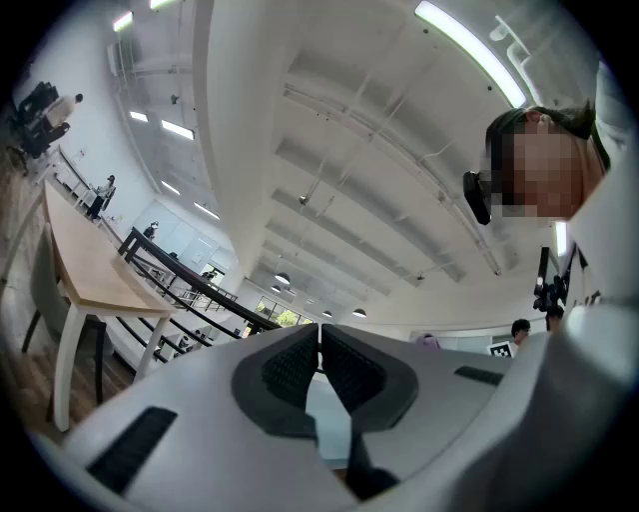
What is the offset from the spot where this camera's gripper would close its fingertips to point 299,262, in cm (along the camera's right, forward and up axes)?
(-86.4, 612.4, -34.2)

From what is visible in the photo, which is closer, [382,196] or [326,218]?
[382,196]

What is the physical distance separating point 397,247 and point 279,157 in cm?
368.7

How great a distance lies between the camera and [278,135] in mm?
2294

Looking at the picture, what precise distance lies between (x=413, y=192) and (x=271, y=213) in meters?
4.041

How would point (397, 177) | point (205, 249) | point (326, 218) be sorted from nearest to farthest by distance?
point (397, 177), point (326, 218), point (205, 249)

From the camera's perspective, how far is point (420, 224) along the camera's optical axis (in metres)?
2.909

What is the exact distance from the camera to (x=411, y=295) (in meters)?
5.062

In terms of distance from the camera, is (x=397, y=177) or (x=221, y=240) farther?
(x=221, y=240)

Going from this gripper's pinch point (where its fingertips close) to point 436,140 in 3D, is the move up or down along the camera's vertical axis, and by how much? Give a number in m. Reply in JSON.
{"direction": "up", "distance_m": 1.469}

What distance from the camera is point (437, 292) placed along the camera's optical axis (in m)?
4.246

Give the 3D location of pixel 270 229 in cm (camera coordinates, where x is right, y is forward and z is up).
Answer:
(-172.6, 507.7, 82.4)

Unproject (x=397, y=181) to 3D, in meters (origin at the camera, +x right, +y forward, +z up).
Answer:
(1.382, 2.334, 1.263)

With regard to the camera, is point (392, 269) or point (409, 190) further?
point (392, 269)

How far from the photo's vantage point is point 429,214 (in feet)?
8.503

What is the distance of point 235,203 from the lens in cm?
264.1

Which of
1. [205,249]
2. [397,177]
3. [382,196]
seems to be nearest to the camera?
[397,177]

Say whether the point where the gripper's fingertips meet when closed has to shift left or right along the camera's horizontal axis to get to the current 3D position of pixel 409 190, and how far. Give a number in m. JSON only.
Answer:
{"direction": "right", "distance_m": 1.627}

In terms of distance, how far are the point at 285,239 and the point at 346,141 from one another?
3.786 m

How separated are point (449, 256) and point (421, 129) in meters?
3.273

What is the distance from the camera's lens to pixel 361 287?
240.56 inches

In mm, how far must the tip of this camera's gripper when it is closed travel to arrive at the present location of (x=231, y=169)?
2566

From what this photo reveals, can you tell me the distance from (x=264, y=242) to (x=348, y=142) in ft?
16.598

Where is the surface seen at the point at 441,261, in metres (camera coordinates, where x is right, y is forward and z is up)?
(3.312, 3.418, -0.229)

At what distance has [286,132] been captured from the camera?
2275mm

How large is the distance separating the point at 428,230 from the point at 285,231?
432.6 centimetres

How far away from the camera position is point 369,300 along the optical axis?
21.579 feet
